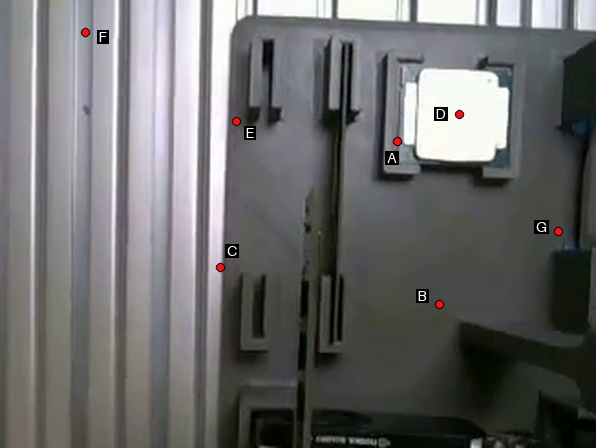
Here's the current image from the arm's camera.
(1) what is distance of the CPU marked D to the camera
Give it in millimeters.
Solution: 349 mm
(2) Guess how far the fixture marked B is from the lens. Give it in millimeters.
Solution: 355 mm
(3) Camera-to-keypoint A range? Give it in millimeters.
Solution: 349 mm
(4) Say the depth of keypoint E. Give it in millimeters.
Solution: 355 mm
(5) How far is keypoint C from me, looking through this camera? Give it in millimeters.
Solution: 354 mm
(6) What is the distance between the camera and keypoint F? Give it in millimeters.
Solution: 361 mm
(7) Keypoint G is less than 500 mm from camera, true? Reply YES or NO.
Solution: YES
